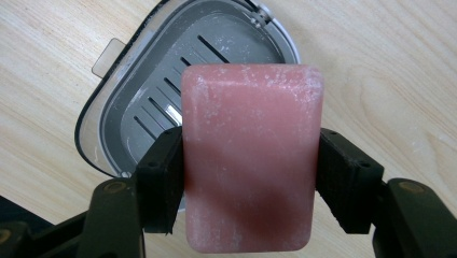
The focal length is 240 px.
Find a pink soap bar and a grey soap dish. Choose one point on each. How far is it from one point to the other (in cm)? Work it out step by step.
Pink soap bar: pixel (252, 103), depth ≈ 7.7 cm
Grey soap dish: pixel (197, 31), depth ≈ 13.8 cm
Difference in the image plane ≈ 5.6 cm
Depth difference = 13.8 - 7.7 = 6.1 cm
Straight-line distance = sqrt(difference in the image plane^2 + depth difference^2) = sqrt(5.6^2 + 6.1^2) = 8.3 cm
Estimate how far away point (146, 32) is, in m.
0.130
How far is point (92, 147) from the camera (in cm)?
13.6
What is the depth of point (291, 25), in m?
0.159
